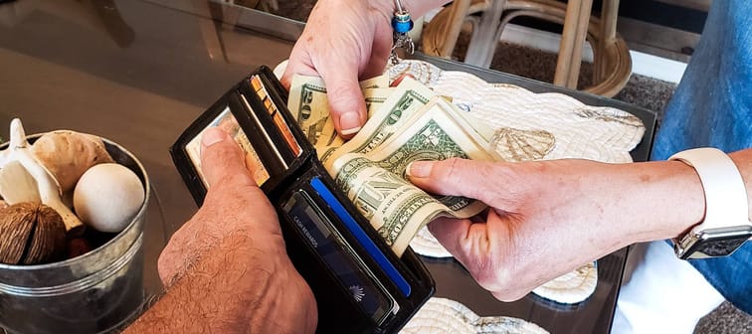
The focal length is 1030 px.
1. How far away does the dark card in slot at (339, 256) sit from the point where this was shot (cm)?
55.8cm
2. Quick check: the white decorative ball wider than 2cm?
yes
3. Estimate, in the real 3D scene, the distance from the stack of dollar bill at (391, 151) to the dark card in slot at (339, 256). Measure in cm.
10.8cm
